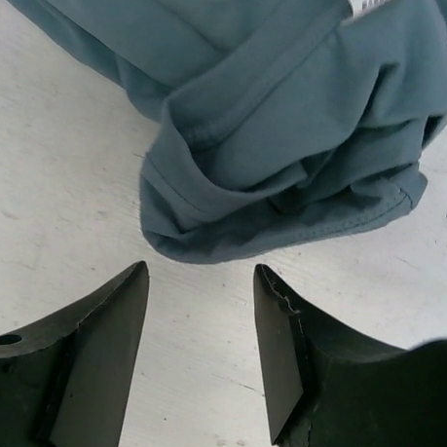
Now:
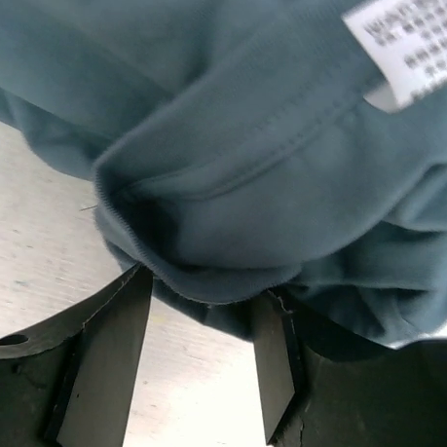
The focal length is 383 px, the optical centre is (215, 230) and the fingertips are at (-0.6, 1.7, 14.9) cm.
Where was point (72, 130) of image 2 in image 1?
[158, 87]
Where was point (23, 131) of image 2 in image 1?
[126, 89]
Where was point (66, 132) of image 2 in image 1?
[154, 89]
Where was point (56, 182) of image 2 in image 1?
[140, 130]
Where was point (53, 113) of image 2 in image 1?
[146, 73]
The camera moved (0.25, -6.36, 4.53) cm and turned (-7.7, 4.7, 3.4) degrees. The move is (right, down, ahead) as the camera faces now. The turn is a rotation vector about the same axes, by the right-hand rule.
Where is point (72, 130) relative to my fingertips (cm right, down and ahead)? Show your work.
Match in image 1: (158, 87)
Lens distortion: small
With the camera's turn undone = (158, 87) rotated by (7.7, -4.7, -3.4) degrees = (110, 27)
Parallax in y = 27 − 130 = -103 px
Pixels from centre = 27 − 230 = -203 px
Depth = (focal length × move down − pixels from centre × move ahead) / parallax = (383 × (-6.36) − (-203) × 4.53) / (-103) = (-2435.88 − (-919.59)) / (-103) = -1516.29 / (-103) = 14.7 cm
Right of the camera = (x − centre x) × depth / focal length = (72 − 215) × 14.7 / 383 = -5.5 cm
Down from the camera = (y − centre y) × depth / focal length = (130 − 230) × 14.7 / 383 = -3.8 cm
Offset = (right, down, depth) − fingertips = (-5.5, -3.8, 14.7) − (-0.6, 1.7, 14.9) = (-4.9, -5.5, -0.2) cm
Would closing now pinch that exact spot? no
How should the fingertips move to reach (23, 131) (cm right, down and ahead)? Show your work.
Match in image 1: (126, 89)
Lens distortion: small
With the camera's turn undone = (126, 89) rotated by (7.7, -4.7, -3.4) degrees = (75, 30)
Parallax in y = 30 − 131 = -101 px
Pixels from centre = 30 − 230 = -200 px
Depth = (focal length × move down − pixels from centre × move ahead) / parallax = (383 × (-6.36) − (-200) × 4.53) / (-101) = (-2435.88 − (-906)) / (-101) = -1529.88 / (-101) = 15.1 cm
Right of the camera = (x − centre x) × depth / focal length = (23 − 215) × 15.1 / 383 = -7.6 cm
Down from the camera = (y − centre y) × depth / focal length = (131 − 230) × 15.1 / 383 = -3.9 cm
Offset = (right, down, depth) − fingertips = (-7.6, -3.9, 15.1) − (-0.6, 1.7, 14.9) = (-7.0, -5.6, 0.2) cm
Would closing now pinch that exact spot? no
